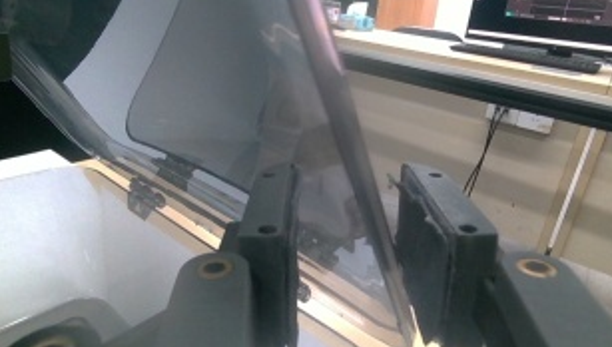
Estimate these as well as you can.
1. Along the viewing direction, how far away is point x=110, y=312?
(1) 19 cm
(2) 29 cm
(2) 29 cm
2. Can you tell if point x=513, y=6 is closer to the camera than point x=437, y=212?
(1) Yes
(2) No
(2) No
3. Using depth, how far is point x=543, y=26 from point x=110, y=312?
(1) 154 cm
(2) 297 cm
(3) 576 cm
(1) 154 cm
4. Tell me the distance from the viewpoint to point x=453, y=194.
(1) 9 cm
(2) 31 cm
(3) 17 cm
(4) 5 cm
(1) 9 cm
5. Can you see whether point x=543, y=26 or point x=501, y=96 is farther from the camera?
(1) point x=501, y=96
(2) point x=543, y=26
(2) point x=543, y=26
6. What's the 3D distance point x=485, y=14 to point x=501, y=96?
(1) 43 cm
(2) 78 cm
(2) 78 cm
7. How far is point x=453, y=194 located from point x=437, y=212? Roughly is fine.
1 cm.
